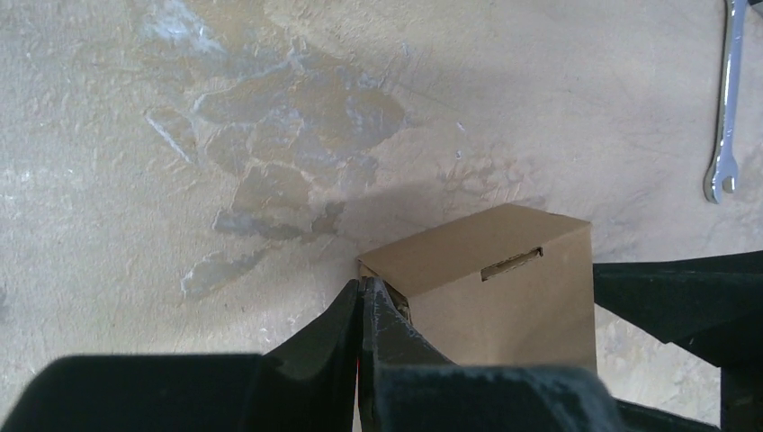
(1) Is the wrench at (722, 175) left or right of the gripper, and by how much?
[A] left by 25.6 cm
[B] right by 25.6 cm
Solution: [B] right by 25.6 cm
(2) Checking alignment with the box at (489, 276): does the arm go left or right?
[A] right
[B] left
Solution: [A] right
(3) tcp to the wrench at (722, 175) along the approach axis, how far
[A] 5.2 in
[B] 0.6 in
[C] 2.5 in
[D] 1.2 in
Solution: [A] 5.2 in
